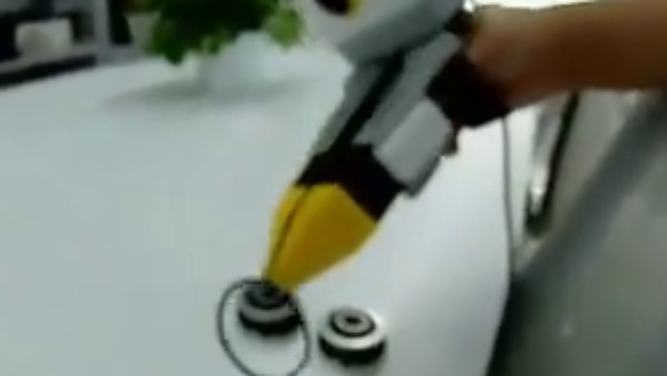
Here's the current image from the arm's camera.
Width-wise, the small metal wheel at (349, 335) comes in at 0.038 meters.
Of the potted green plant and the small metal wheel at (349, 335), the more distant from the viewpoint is the potted green plant.
